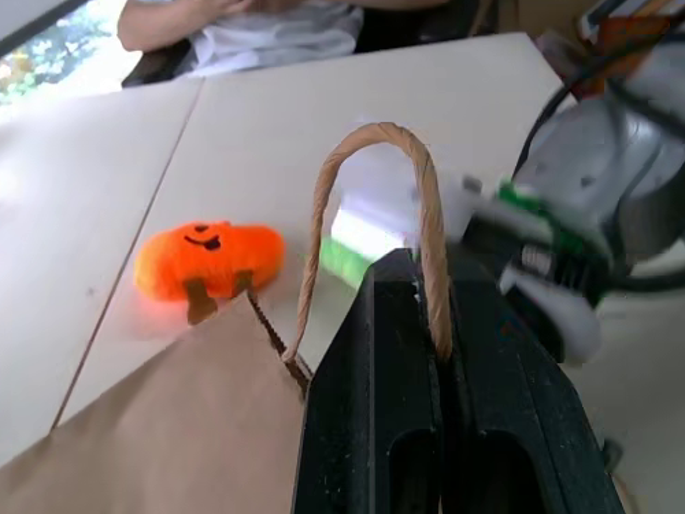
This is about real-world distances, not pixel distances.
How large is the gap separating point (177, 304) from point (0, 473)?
134 millimetres

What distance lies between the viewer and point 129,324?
0.371 meters

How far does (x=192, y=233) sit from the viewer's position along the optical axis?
13.91 inches

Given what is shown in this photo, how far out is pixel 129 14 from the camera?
42.55 inches

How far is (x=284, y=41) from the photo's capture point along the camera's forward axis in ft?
3.208

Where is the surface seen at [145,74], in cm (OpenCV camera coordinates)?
(-36.6, -34.0, 100.6)

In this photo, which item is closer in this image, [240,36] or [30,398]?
[30,398]

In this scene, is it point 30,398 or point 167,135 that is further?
point 167,135

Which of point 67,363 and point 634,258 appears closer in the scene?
point 634,258

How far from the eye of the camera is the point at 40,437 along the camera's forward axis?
0.312m

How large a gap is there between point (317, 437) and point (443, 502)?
18 millimetres

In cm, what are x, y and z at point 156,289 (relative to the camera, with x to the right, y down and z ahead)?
(-11.6, 2.0, 34.4)

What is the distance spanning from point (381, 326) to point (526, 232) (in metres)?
0.137

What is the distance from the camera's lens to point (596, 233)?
196 mm

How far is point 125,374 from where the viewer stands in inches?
13.36

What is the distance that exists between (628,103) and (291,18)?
2.855ft

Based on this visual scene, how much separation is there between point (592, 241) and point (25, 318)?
37.7 cm

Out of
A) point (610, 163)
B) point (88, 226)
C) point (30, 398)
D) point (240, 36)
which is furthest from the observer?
point (240, 36)

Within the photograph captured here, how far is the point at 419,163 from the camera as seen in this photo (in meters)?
0.077

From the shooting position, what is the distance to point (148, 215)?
47.0 centimetres

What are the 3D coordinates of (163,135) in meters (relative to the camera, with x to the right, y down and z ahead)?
(-0.192, -0.131, 0.583)

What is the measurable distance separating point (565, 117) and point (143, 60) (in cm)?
103.4

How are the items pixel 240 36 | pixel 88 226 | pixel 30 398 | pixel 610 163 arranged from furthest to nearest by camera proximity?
pixel 240 36, pixel 88 226, pixel 30 398, pixel 610 163
